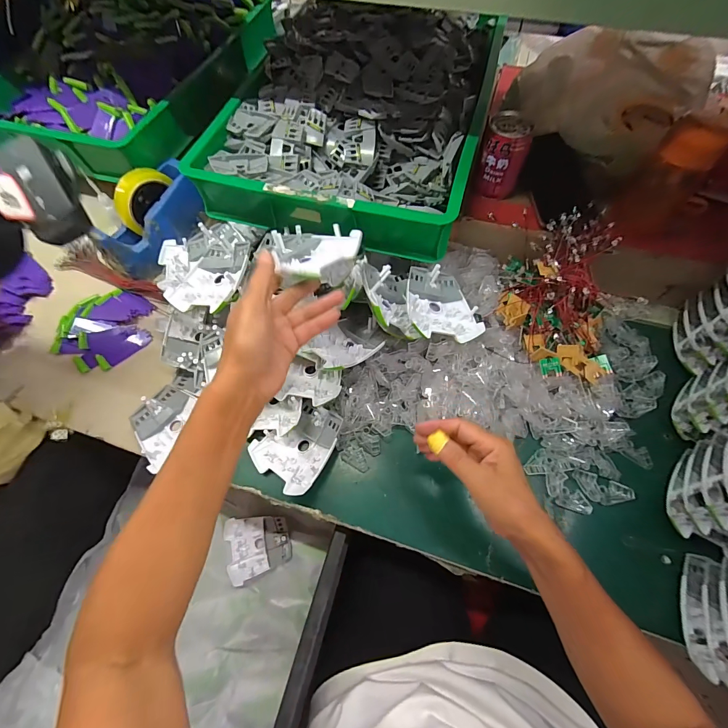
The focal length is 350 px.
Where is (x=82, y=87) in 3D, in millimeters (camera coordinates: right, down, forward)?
(-469, -461, 577)

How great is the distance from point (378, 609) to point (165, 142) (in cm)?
81.3

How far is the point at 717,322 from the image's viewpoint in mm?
437

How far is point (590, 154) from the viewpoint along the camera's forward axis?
503 millimetres

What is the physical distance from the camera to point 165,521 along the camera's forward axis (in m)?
0.26

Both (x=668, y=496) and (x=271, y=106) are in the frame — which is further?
(x=271, y=106)

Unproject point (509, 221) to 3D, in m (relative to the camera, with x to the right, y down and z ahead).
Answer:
(0.206, -0.202, 0.491)

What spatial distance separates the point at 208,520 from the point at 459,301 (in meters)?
0.38

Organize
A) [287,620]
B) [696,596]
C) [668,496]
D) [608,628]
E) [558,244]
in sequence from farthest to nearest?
[287,620]
[558,244]
[668,496]
[696,596]
[608,628]

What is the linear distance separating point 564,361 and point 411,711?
1.418ft

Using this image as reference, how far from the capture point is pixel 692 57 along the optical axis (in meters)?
0.47

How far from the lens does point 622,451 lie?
438 mm

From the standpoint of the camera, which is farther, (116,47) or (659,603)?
(116,47)

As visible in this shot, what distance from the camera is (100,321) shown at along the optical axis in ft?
1.77

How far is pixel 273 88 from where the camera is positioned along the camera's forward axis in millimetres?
509

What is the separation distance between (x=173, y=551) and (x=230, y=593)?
14.81 inches

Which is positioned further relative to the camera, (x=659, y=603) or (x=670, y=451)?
(x=670, y=451)

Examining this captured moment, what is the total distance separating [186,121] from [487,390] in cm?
70.3

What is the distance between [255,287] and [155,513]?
0.19 meters

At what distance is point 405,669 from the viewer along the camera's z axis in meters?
0.42

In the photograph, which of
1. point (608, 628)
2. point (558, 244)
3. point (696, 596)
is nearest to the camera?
point (608, 628)

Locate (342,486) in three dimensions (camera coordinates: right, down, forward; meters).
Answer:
(-0.027, 0.157, 0.442)

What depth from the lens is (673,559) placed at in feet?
1.27
